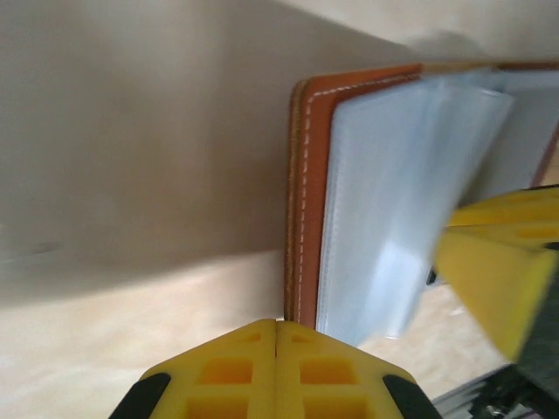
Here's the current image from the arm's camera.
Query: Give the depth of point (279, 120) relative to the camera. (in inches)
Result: I'd estimate 3.7 in.
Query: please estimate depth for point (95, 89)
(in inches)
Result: It's about 2.9 in away.
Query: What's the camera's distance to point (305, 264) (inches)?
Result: 3.9 in or so.
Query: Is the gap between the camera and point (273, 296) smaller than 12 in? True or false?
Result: true
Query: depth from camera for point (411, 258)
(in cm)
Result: 13.6 cm, roughly.
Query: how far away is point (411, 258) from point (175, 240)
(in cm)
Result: Just about 9.2 cm.
